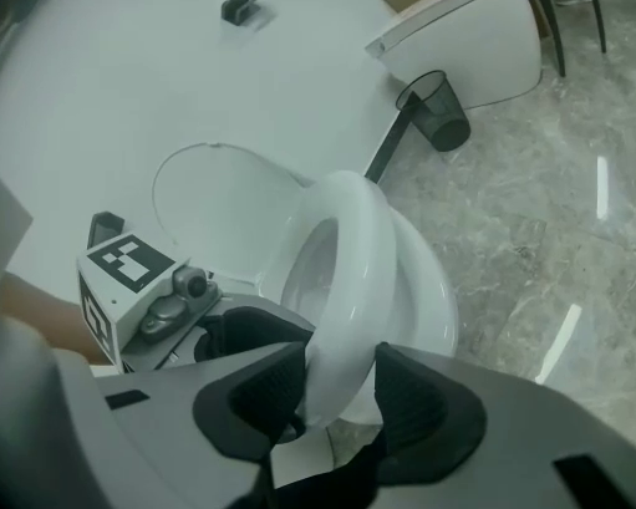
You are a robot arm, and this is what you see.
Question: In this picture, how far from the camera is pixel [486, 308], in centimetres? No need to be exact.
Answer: ~36 cm

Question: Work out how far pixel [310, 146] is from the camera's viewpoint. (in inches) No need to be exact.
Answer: ~31 in

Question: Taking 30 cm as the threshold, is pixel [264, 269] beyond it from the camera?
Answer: yes

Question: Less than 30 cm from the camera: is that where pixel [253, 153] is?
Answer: no

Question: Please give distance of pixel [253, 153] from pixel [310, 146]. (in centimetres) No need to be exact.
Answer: ~42 cm

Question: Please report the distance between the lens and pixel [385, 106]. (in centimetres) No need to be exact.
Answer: ~83 cm

